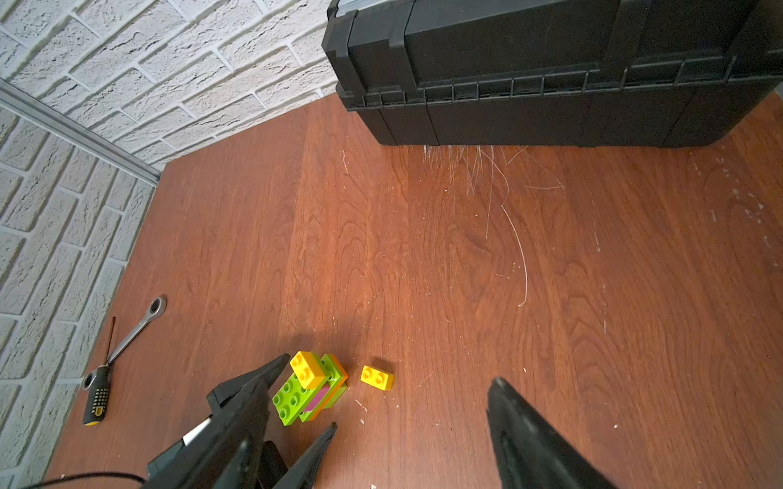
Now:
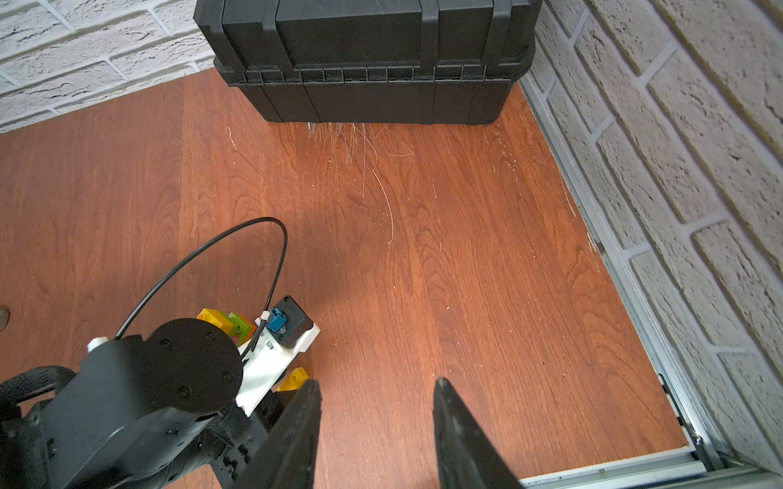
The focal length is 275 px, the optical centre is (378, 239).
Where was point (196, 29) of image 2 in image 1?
[323, 58]
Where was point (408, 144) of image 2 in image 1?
[555, 173]
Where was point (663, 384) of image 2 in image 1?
out of view
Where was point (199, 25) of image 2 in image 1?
[326, 52]
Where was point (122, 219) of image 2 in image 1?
[248, 234]
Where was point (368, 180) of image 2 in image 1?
[495, 218]
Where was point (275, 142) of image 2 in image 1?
[386, 166]
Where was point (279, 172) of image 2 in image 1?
[388, 201]
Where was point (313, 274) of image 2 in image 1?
[416, 326]
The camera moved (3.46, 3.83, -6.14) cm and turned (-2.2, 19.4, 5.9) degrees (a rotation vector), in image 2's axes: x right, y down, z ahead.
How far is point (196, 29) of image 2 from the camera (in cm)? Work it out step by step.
In image 1: (323, 58)
Lens distortion: small, but non-square pixels can throw off triangulation
Depth ≈ 49.2 cm
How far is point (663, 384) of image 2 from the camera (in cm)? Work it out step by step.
In image 1: out of view, so can't triangulate
Depth ≈ 31.2 cm
